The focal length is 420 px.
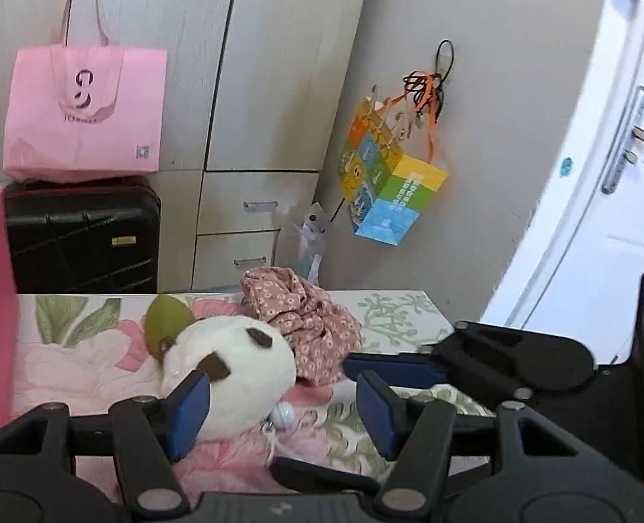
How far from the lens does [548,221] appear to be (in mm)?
634

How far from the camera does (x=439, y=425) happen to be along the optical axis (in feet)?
0.286

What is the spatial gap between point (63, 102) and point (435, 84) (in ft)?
2.365

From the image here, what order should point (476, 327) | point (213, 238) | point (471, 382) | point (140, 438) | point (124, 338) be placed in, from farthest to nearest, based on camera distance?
point (213, 238) → point (124, 338) → point (476, 327) → point (471, 382) → point (140, 438)

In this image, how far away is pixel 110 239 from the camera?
0.711 metres

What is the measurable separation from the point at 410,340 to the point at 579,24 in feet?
1.866

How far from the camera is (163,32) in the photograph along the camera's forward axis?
0.748 metres

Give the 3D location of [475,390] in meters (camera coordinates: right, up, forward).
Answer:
(0.075, -0.061, 0.184)

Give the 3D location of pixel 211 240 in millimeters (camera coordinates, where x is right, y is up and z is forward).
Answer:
(-305, 61, 1127)

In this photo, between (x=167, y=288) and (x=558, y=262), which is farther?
(x=167, y=288)

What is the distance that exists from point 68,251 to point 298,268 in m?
0.642

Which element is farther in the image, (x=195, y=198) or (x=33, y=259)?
(x=195, y=198)

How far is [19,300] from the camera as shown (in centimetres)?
27.5

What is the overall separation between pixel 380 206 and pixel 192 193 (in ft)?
1.637

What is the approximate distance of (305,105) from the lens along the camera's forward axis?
1.037 meters

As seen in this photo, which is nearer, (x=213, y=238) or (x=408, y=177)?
(x=408, y=177)

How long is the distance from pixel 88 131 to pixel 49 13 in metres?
0.288

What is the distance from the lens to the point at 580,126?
0.545 m

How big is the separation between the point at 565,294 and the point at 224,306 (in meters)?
0.749

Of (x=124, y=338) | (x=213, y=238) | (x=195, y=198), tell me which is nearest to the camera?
(x=124, y=338)

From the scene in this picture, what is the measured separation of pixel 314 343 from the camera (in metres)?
0.295

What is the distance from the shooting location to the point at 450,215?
30.44 inches

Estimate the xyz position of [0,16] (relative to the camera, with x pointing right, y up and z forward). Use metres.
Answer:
(-0.615, 0.506, 0.528)
